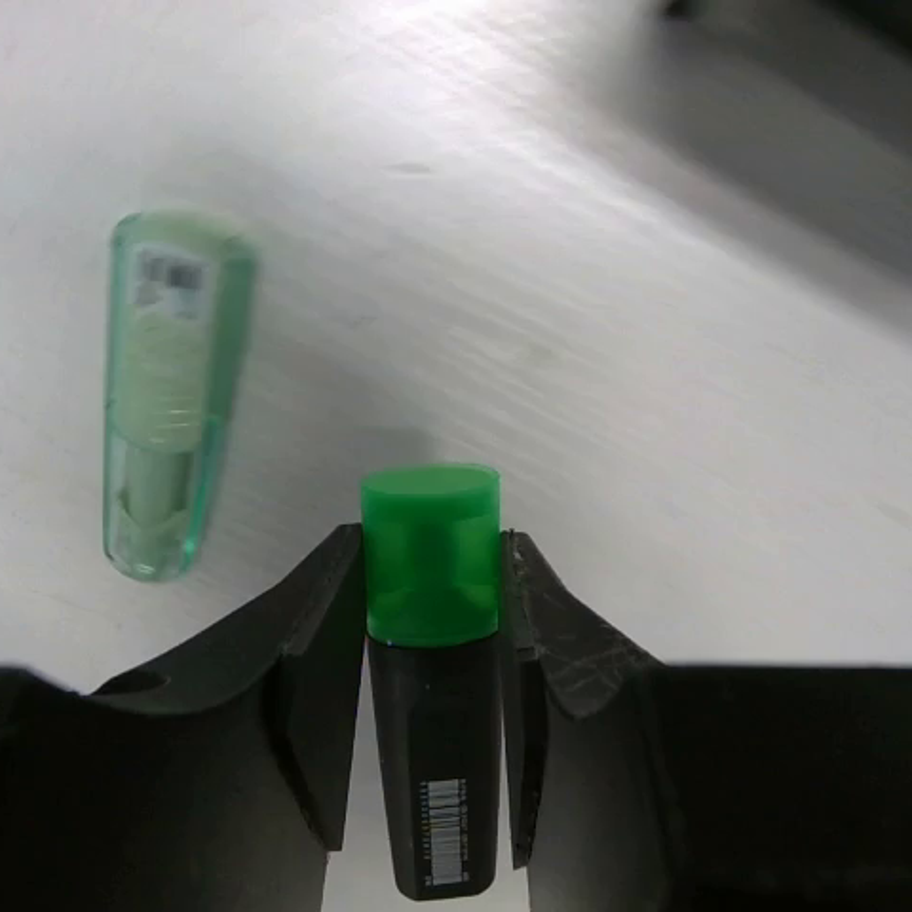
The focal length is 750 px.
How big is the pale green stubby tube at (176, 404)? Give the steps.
Real span ≈ 8.4 cm
Opposite edges: (168, 578), (186, 213)
Span in pixels = √((186 − 168)² + (578 − 213)²) = 365 px
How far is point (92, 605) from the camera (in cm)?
18.9
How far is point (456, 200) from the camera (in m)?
0.16
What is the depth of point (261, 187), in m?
0.15
